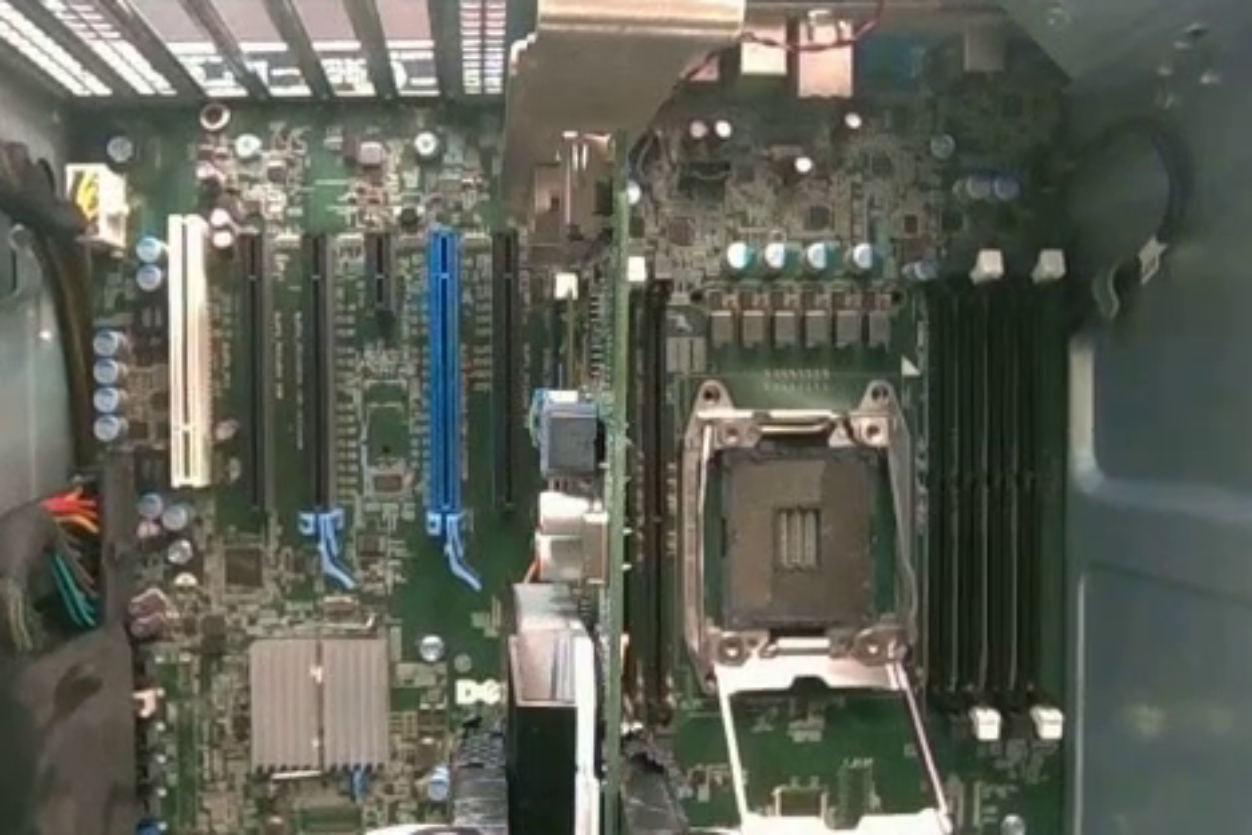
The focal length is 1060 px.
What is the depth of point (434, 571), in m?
0.348
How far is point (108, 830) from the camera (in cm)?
30.3
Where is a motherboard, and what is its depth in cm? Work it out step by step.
Location: (378, 381)
Edges: (135, 468), (1060, 468)
Span in the image = 1060 − 135 = 925 px
Real span ≈ 30.6 cm
Distance from the camera = focal length × real span / span in the image = 1060 × 30.6 / 925 = 35.1 cm
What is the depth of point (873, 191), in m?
0.348
